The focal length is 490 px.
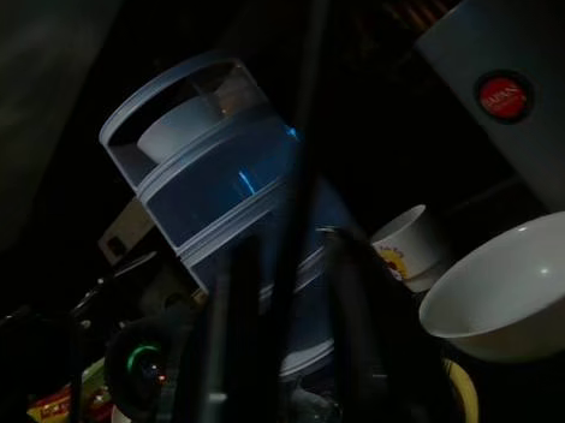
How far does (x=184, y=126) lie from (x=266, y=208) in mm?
129

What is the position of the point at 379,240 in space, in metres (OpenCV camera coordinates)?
(0.125, 0.037, 0.644)

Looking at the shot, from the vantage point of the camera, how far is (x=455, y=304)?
0.435 metres

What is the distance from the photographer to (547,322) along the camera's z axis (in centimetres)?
31.4

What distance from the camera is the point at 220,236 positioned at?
1.720 feet

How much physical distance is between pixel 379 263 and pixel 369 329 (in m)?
0.017

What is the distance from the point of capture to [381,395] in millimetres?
69

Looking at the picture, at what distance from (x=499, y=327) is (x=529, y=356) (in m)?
0.035

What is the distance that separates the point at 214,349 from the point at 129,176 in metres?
0.493

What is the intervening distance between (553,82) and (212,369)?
39.5cm

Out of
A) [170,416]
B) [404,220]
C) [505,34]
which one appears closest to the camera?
[170,416]

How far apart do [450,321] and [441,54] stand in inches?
8.77

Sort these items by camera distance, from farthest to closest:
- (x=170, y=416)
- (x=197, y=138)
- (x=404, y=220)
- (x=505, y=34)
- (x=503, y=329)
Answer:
(x=404, y=220) > (x=197, y=138) > (x=505, y=34) > (x=503, y=329) > (x=170, y=416)

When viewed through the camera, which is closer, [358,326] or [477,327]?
[358,326]

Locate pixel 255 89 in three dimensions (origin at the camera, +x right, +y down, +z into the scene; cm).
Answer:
(-3.2, -14.2, 55.3)

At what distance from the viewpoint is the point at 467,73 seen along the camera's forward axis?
0.397 m

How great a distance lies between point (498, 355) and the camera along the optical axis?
1.126 ft

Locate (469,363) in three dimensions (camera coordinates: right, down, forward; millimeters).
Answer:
(142, 115, 387)

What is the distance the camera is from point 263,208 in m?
0.525

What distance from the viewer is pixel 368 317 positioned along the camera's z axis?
0.258 ft

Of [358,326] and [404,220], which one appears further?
[404,220]

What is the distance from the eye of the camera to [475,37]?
0.382 meters
